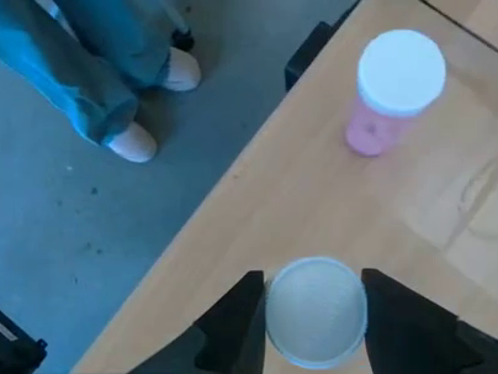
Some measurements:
<question>Is the white cap at (x=401, y=74) more than 6 centimetres in width?</question>
<answer>No.</answer>
<question>Give me the depth of the white cap at (x=401, y=74). In centimeters, please. Tell me briefly.</question>
<answer>Somewhere near 11.6 centimetres.</answer>
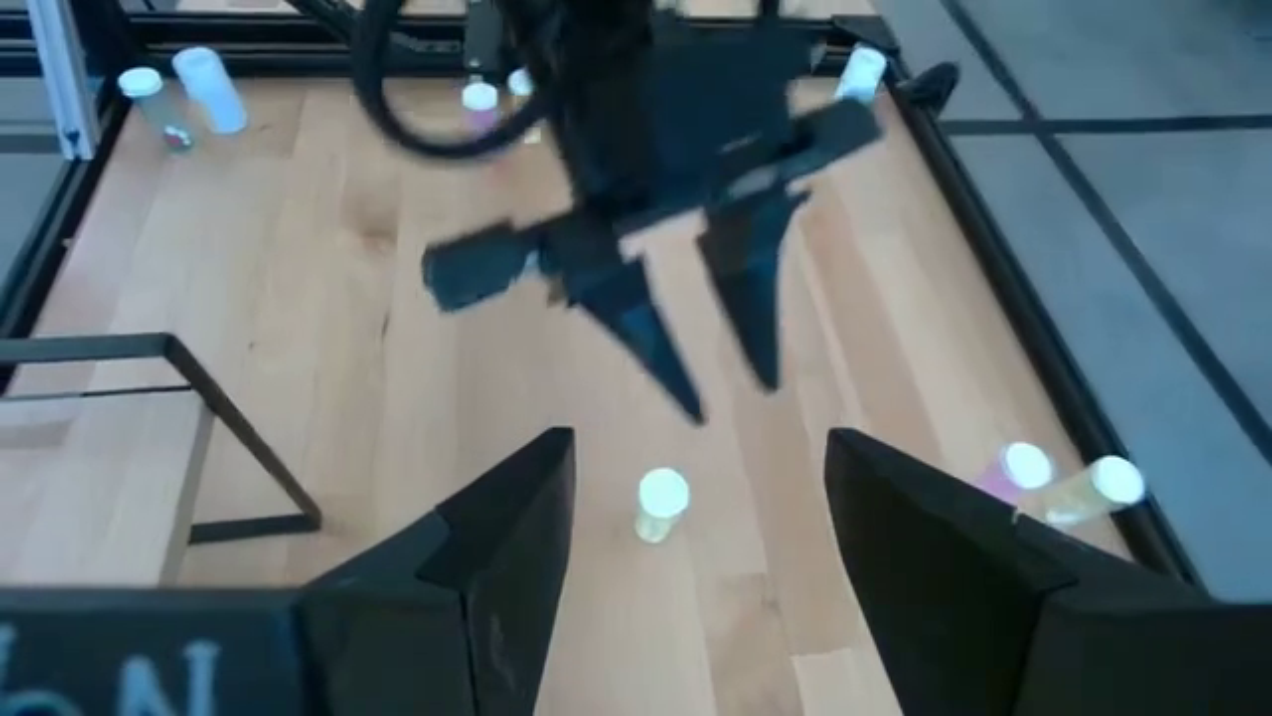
<question>Give me the depth of the bottle at (x=140, y=80). In centimeters, please. Tell me briefly.</question>
<answer>Somewhere near 48.9 centimetres.</answer>
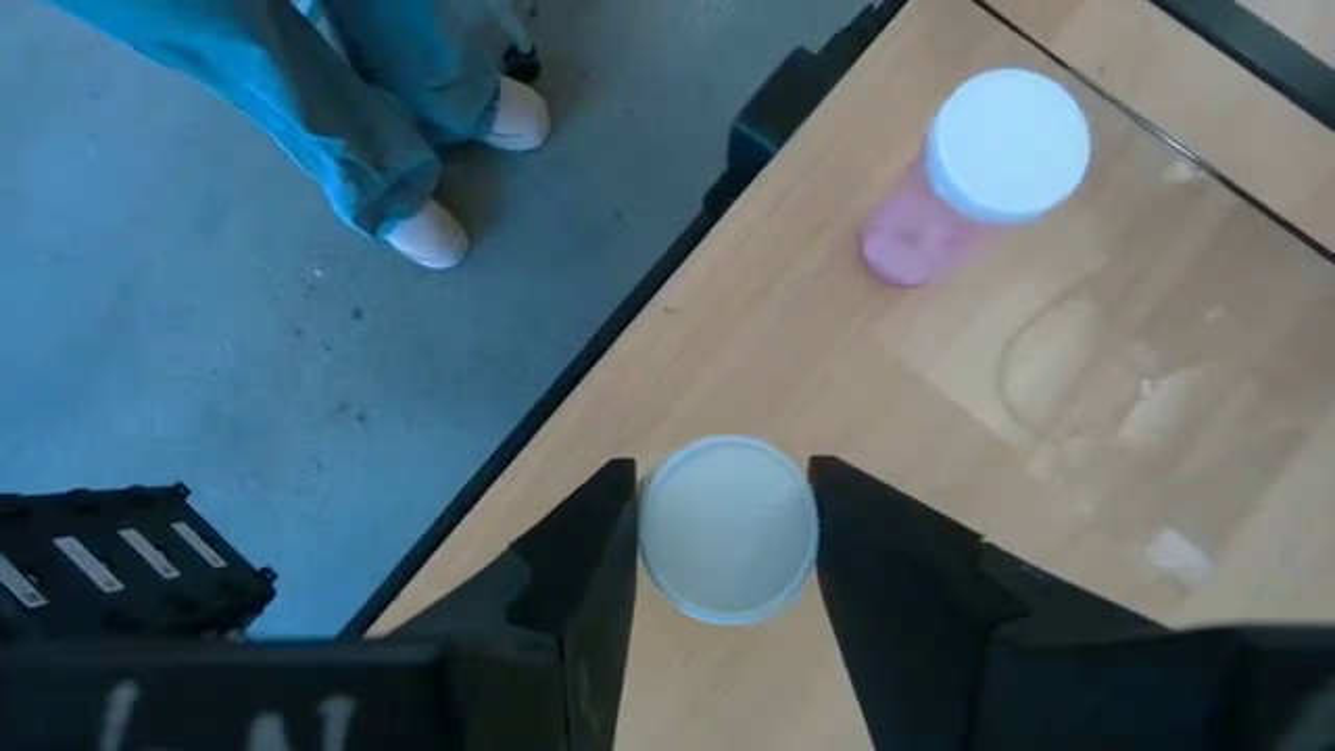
<question>Give me the depth of the pink bottle at (x=998, y=167). In centimeters, please. Tell me briefly.</question>
<answer>Somewhere near 11.0 centimetres.</answer>
